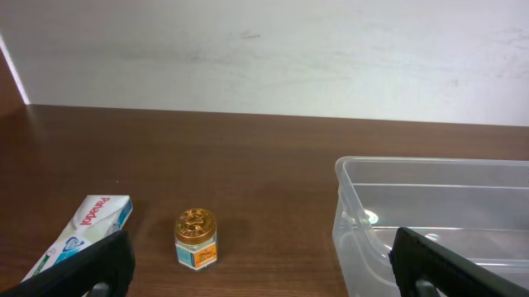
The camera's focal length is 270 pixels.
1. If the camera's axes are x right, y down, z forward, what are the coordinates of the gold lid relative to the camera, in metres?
(-0.068, 0.074, 0.258)
